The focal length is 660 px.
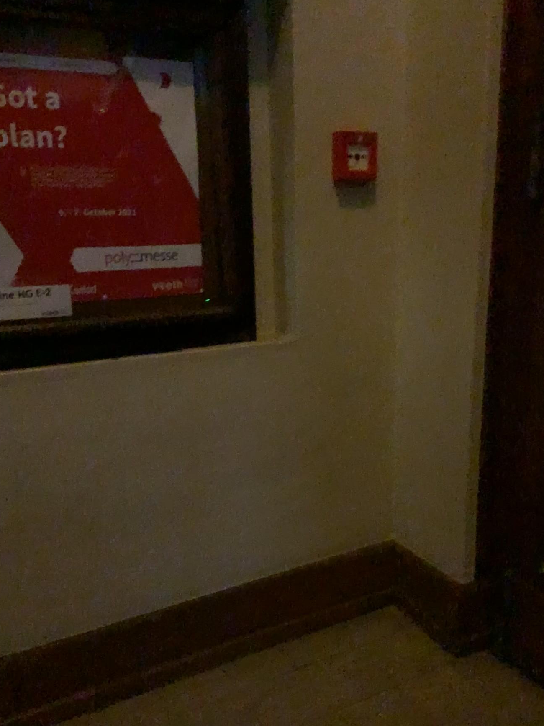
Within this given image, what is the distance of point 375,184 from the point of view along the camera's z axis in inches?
79.7

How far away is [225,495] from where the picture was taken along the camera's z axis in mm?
1976

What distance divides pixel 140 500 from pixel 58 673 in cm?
51

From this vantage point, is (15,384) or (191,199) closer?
(15,384)

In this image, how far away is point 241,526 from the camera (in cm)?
202

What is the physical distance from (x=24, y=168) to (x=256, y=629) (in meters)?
1.50

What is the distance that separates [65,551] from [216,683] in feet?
1.93

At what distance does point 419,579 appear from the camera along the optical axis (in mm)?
2198

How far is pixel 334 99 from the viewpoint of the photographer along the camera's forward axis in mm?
1897

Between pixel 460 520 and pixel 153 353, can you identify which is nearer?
pixel 153 353

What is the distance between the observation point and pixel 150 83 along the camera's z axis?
178 centimetres

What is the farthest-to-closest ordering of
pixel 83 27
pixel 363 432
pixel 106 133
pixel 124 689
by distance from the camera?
pixel 363 432
pixel 124 689
pixel 106 133
pixel 83 27

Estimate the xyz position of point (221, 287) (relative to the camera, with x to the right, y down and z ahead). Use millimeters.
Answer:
(-140, -212, 1870)

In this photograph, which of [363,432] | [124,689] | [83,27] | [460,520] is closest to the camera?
[83,27]

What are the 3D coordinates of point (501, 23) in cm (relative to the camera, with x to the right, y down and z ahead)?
(60, -88, 173)

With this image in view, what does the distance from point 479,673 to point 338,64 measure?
1799 mm

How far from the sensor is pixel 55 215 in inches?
68.0

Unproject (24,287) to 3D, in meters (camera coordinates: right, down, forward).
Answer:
(-0.63, -0.19, 1.69)

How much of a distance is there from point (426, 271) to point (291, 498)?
822mm

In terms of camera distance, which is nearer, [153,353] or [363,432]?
[153,353]

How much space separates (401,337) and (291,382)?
401 millimetres

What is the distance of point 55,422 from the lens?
66.9 inches

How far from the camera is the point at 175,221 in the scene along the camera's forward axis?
1884 mm
